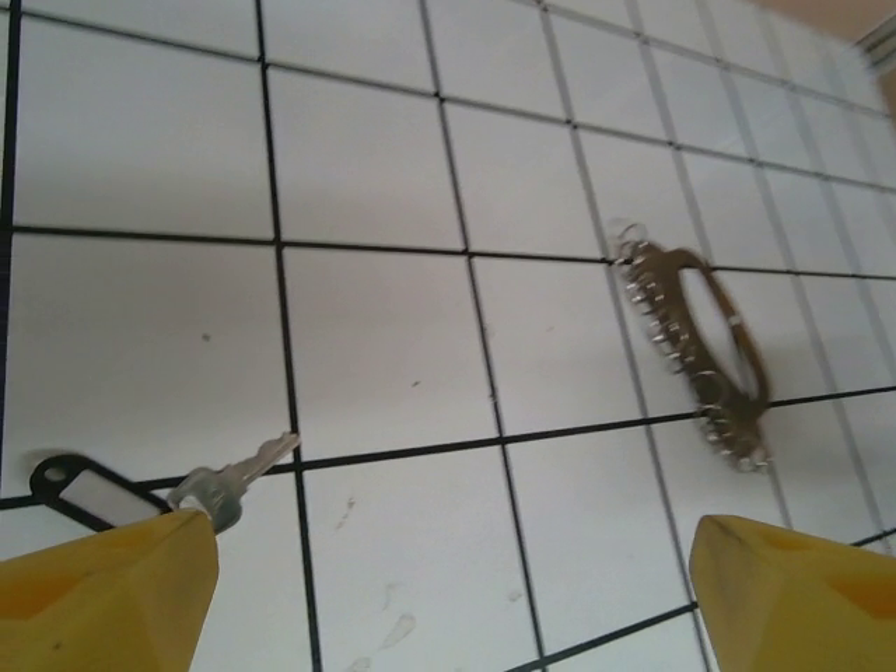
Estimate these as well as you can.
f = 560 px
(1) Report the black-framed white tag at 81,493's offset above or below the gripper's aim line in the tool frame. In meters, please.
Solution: down by 0.059 m
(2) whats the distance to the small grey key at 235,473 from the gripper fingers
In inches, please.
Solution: roughly 5.8 in
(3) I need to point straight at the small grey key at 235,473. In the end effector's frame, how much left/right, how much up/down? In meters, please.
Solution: left by 0.083 m, then down by 0.070 m
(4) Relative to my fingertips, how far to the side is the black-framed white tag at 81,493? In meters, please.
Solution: left by 0.127 m
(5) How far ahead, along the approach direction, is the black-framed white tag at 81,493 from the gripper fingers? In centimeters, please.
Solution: roughly 7.5 cm
